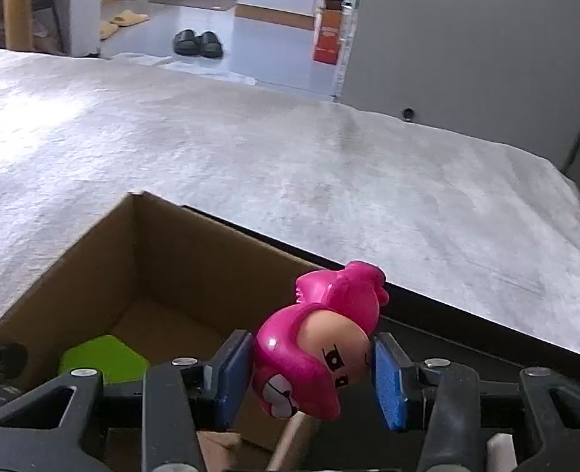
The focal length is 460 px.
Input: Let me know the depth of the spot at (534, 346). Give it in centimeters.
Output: 30.6
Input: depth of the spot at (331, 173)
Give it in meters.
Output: 0.512
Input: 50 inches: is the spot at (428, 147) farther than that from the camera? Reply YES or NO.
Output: NO.
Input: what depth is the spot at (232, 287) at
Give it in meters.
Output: 0.279
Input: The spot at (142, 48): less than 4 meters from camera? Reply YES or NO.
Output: YES.
